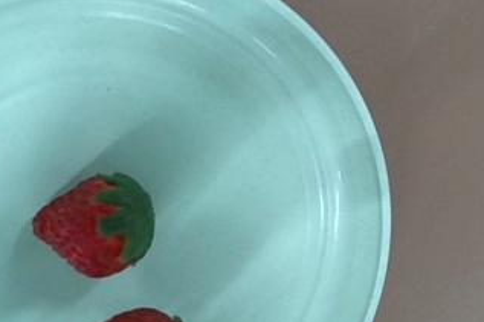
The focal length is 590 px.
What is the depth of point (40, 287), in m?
0.198
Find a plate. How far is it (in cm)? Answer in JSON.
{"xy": [35, 66], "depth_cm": 18.3}
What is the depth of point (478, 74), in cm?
23.4
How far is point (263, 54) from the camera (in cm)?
19.2
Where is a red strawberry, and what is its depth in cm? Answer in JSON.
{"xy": [96, 226], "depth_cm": 17.3}
